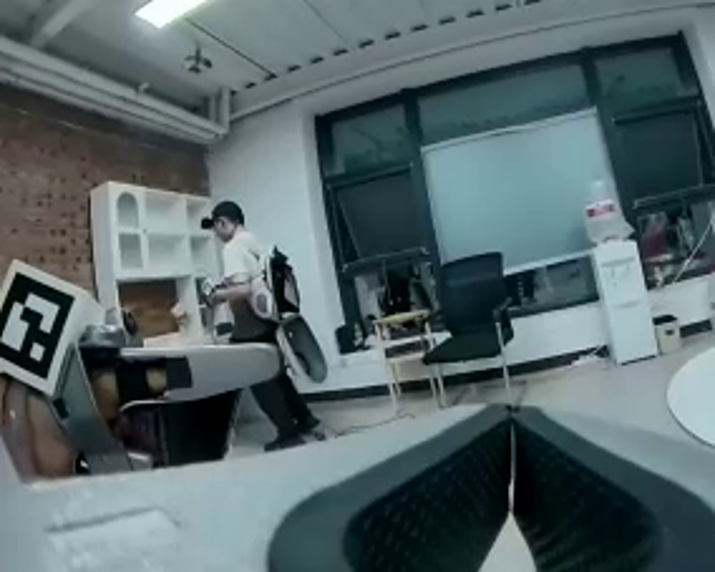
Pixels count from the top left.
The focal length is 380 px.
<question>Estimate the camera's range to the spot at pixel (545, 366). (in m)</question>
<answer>2.67 meters.</answer>
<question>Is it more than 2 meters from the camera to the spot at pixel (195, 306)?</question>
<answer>Yes.</answer>
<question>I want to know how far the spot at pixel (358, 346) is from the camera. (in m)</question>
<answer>3.44 meters.</answer>
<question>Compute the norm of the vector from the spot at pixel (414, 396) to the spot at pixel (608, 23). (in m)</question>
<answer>3.41 meters.</answer>
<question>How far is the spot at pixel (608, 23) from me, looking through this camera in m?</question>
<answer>2.10 meters.</answer>
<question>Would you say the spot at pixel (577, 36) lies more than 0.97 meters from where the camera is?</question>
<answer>Yes.</answer>
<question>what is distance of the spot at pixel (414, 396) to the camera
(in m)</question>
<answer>2.98 meters.</answer>
